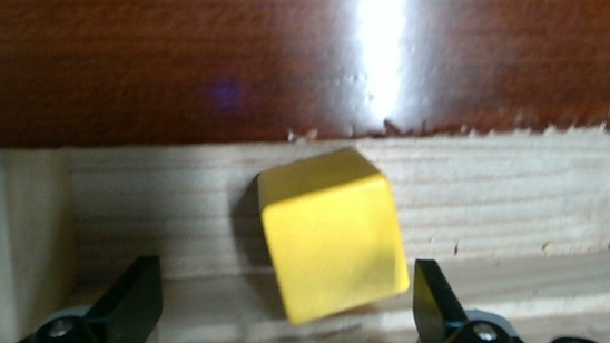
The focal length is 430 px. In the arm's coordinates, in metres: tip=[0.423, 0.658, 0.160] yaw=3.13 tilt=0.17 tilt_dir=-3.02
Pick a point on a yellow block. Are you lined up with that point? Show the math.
Yellow block: at (328, 212)
Where the gripper would land: (291, 269)
Gap right in the image ~ 0.014 m
Gap up in the image ~ 0.024 m
Image right, in the arm's axes = (cos(yaw), sin(yaw)) = (cos(3.13), sin(3.13)) = (-1.000, 0.012)
Image up, in the arm's axes = (-sin(yaw), cos(yaw)) = (-0.012, -1.000)
Move = gap right * image right + gap up * image up = 0.014 * (-1.000, 0.012) + 0.024 * (-0.012, -1.000) = (-0.014, -0.024) m
Goal = tip + move = (0.423, 0.658) + (-0.014, -0.024) = (0.409, 0.634) m
Distance to move = sqrt((-0.014)**2 + (-0.024)**2) = 0.028 m
Lined up (within 0.02 m)? 0.028 >= 0.02, so no
